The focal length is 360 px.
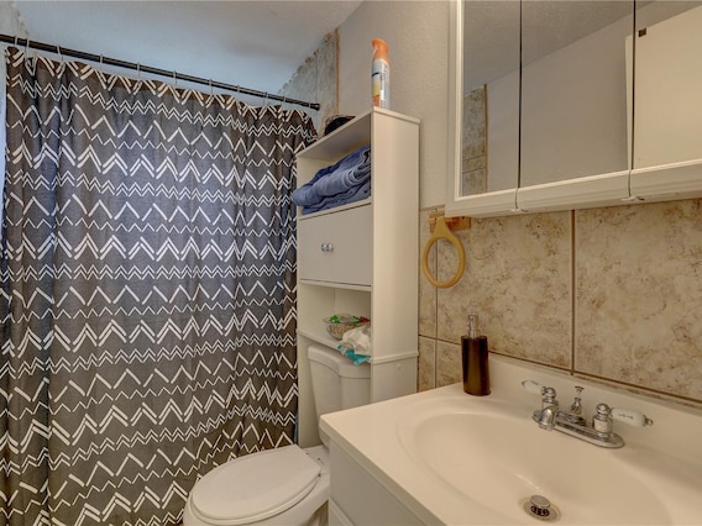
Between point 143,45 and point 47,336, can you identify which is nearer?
point 47,336

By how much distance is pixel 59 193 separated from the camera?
4.58ft

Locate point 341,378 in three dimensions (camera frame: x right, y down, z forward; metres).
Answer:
(-0.04, 0.43, 1.31)

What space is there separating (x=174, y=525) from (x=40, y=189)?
1545 mm

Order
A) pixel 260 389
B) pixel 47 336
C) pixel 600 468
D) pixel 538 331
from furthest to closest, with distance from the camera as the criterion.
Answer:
1. pixel 260 389
2. pixel 47 336
3. pixel 538 331
4. pixel 600 468

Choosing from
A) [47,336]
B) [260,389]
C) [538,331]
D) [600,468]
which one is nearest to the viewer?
[600,468]

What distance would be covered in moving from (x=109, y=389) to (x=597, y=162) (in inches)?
72.6

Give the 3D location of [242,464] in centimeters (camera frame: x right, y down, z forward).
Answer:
(-40, 75, 131)

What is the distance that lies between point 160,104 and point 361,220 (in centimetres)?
112

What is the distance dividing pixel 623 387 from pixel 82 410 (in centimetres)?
182

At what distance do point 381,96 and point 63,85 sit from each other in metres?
1.28

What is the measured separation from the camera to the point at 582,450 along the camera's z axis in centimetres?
70

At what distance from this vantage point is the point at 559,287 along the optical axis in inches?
33.5

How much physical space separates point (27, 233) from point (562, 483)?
1.86 m

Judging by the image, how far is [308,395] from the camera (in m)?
1.74

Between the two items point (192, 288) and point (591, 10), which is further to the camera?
point (192, 288)

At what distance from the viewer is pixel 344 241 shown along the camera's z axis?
1.28 meters

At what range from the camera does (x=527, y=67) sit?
2.92 feet

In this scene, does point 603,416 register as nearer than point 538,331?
Yes

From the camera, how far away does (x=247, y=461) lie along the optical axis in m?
1.34

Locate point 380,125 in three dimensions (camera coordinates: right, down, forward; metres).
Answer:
(0.09, -0.44, 1.14)

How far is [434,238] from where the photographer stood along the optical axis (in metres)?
1.09

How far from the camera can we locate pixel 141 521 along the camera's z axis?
1.53 meters
